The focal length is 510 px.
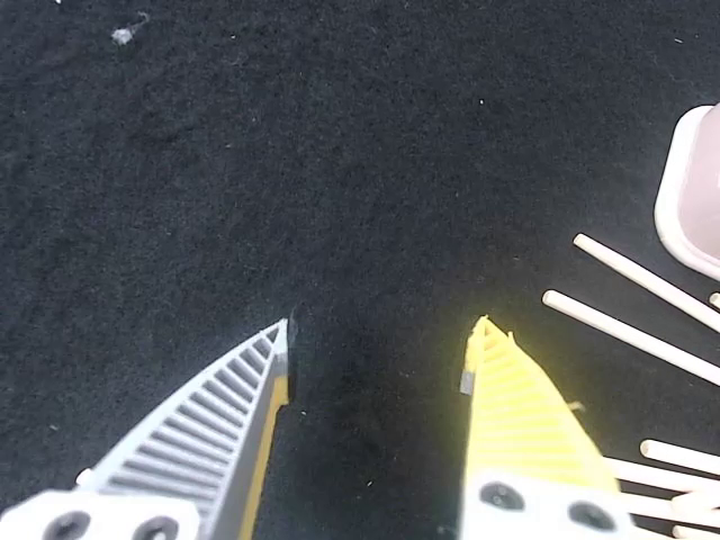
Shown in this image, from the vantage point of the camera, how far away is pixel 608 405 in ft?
0.564

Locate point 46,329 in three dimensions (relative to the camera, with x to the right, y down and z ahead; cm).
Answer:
(-9.1, 2.0, 15.5)

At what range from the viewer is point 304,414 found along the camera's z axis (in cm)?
15.8

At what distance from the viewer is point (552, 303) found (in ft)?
0.590

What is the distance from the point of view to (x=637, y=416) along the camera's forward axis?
172mm

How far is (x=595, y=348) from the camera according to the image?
177mm

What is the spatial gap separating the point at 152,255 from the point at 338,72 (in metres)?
0.097

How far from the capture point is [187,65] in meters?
0.187

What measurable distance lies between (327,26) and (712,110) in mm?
152

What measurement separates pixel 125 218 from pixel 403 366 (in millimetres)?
103

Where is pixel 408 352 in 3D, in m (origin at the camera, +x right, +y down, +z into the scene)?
(0.020, 0.029, 0.168)

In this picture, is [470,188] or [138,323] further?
[470,188]

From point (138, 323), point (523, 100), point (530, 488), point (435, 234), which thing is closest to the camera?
point (530, 488)

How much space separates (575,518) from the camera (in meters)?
0.075

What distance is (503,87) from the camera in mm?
204

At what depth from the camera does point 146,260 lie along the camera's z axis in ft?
0.542

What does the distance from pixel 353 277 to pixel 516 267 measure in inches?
2.32

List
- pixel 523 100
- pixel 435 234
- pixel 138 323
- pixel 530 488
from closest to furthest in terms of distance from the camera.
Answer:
1. pixel 530 488
2. pixel 138 323
3. pixel 435 234
4. pixel 523 100

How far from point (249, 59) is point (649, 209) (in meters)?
0.162

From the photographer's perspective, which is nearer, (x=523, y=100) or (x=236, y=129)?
(x=236, y=129)

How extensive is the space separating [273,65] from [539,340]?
0.453 ft

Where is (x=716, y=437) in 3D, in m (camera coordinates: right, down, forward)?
(0.125, 0.059, 0.173)
